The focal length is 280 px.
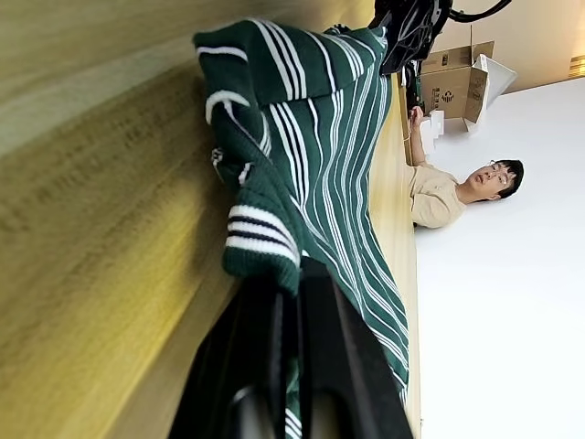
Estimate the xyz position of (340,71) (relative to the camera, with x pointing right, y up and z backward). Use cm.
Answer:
(2.3, 7.9, -13.3)

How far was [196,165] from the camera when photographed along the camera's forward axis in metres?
0.09

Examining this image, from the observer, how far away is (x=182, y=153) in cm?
8.7

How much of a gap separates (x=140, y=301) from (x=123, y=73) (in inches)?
2.46

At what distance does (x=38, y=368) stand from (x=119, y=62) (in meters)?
0.08

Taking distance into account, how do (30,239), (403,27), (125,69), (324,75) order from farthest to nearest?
(403,27) > (324,75) > (125,69) > (30,239)

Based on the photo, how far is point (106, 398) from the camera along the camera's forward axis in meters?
0.07

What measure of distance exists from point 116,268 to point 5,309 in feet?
0.07

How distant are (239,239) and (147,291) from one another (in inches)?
1.16

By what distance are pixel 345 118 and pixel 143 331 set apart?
5.93 inches

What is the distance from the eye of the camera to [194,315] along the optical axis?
0.289ft

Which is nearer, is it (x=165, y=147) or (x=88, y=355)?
(x=88, y=355)

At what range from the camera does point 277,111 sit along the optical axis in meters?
0.12

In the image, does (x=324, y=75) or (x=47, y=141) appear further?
(x=324, y=75)

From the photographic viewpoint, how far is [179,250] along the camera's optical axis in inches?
3.32

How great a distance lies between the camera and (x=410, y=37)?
24.1 cm

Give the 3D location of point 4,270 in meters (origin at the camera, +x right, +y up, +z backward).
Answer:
(-0.055, -0.006, -0.052)

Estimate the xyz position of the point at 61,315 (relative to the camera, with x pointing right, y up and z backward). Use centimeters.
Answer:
(-5.0, -1.7, -6.0)

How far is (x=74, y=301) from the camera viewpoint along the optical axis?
6.2 cm

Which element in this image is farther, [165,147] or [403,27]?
[403,27]

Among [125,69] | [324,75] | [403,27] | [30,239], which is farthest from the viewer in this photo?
[403,27]

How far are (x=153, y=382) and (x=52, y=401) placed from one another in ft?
0.08

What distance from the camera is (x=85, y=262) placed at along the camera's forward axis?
0.07 metres
